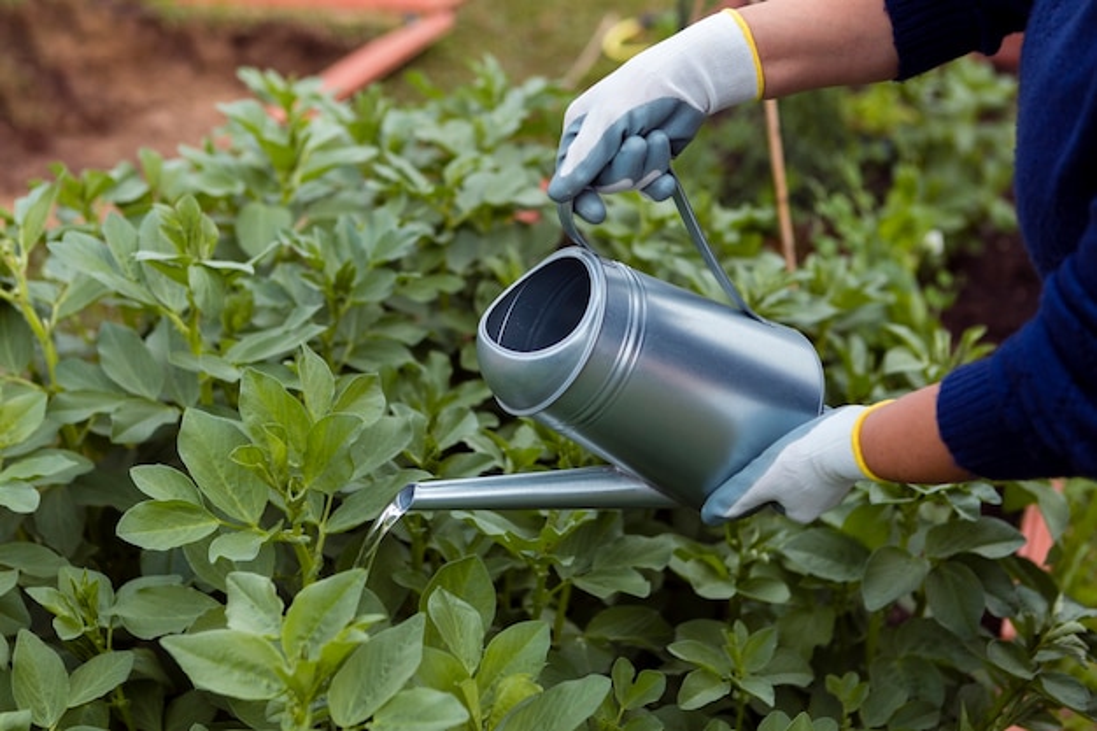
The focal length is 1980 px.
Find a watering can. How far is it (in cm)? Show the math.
Location: (633, 384)
Endpoints: (402, 493), (815, 360)
Apparent size = sqrt((815 - 402)^2 + (493 - 360)^2) = 434 px
Real size: about 33.3 cm
Distance = focal length * real size / apparent size = 1980 * 33.3 / 434 = 151.9 cm
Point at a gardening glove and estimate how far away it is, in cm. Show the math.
Location: (652, 113)
Endpoints: (552, 198), (747, 28)
Apparent size = sqrt((747 - 552)^2 + (198 - 28)^2) = 259 px
Real size: about 20.9 cm
Distance = focal length * real size / apparent size = 1980 * 20.9 / 259 = 159.8 cm
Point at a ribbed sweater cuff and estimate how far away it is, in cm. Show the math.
Location: (983, 426)
Endpoints: (950, 374), (1019, 479)
Apparent size = sqrt((1019 - 950)^2 + (479 - 374)^2) = 126 px
Real size: about 8.9 cm
Distance = focal length * real size / apparent size = 1980 * 8.9 / 126 = 139.9 cm
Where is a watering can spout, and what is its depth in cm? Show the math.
Location: (537, 491)
Endpoints: (396, 498), (677, 502)
Apparent size = sqrt((677 - 396)^2 + (502 - 498)^2) = 281 px
Real size: about 21.4 cm
Distance = focal length * real size / apparent size = 1980 * 21.4 / 281 = 150.8 cm
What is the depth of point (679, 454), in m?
1.524
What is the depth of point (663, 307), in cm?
151.9
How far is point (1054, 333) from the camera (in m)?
1.349
